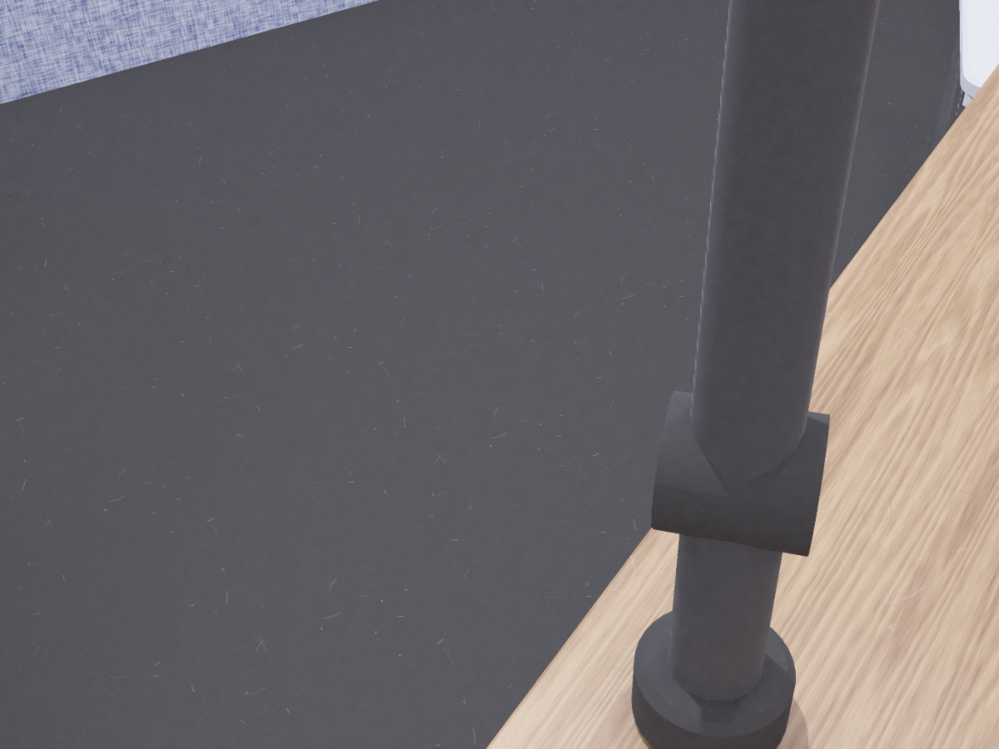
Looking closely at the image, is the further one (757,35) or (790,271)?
(790,271)

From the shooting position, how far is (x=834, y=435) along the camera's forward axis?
69.7 centimetres

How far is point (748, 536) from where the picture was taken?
0.457m

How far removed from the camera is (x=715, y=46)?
2.823 m

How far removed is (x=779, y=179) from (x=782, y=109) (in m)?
0.022

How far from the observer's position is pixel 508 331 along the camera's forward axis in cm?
210.4

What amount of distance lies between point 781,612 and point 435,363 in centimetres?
146.6

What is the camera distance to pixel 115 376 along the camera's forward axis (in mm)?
2048

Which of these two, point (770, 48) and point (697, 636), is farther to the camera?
point (697, 636)

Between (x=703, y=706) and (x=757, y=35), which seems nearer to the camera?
(x=757, y=35)

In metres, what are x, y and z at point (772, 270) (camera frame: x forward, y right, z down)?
(0.390, 0.082, -0.031)

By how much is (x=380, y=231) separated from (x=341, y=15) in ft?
2.912

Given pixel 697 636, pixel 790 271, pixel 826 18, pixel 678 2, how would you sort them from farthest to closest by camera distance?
pixel 678 2 > pixel 697 636 > pixel 790 271 > pixel 826 18

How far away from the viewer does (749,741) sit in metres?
0.530

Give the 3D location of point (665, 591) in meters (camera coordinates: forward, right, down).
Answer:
(0.621, 0.080, 0.104)

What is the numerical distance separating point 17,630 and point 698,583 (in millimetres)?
1398

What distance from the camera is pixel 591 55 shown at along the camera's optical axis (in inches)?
110.55

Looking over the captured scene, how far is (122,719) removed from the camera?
1568mm

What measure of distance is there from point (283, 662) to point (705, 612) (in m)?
1.210

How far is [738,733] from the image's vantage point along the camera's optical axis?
0.524m

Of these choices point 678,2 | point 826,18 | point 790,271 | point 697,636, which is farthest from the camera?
point 678,2

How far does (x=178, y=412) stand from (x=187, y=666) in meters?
0.482

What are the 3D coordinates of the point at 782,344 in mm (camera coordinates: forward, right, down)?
(408, 89, -10)
